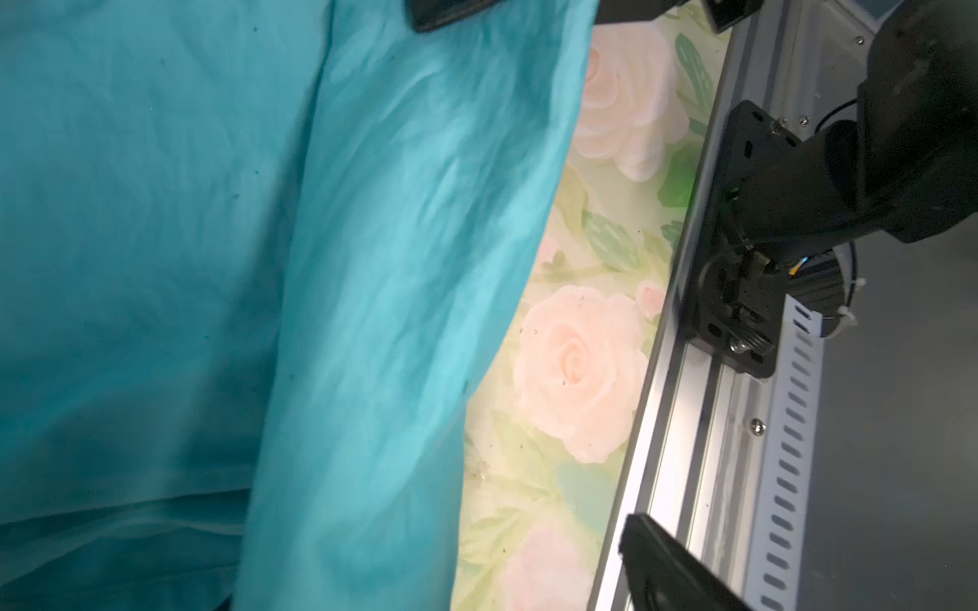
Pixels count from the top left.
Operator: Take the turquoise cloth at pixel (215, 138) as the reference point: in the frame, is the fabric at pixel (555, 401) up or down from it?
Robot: down
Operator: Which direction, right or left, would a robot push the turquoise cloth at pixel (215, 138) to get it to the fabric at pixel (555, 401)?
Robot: right
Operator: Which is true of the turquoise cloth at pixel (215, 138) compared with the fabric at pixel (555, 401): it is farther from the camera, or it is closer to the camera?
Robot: closer
